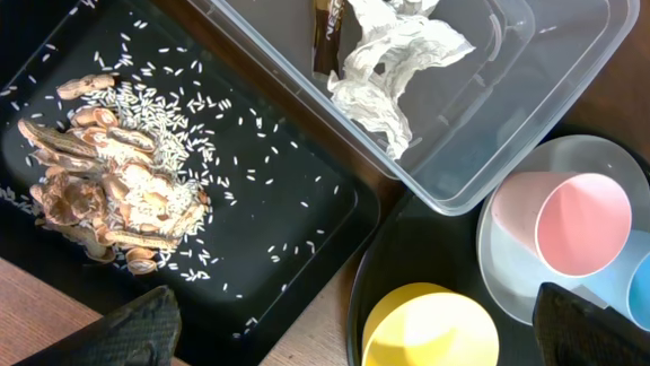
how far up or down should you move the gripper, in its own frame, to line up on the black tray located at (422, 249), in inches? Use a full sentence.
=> For the arm to point straight at the black tray located at (422, 249), its up/down shift in gripper coordinates is 5.3 inches down.
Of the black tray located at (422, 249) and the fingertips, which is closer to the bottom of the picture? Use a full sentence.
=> The fingertips are nearer the bottom of the picture than the black tray located at (422, 249).
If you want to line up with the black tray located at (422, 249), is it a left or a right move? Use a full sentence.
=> Relative to the gripper, the black tray located at (422, 249) is on the right.
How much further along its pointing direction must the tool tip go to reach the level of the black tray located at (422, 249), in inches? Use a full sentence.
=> The gripper's remaining advance to be level with the black tray located at (422, 249) is 7.9 inches.
